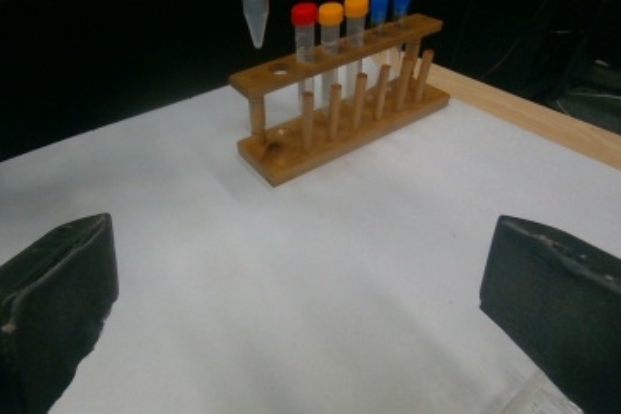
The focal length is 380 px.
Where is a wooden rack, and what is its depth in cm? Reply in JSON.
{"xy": [287, 149], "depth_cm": 36.3}
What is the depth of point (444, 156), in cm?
36.2
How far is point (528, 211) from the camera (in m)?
0.304
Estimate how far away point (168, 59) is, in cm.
93.1
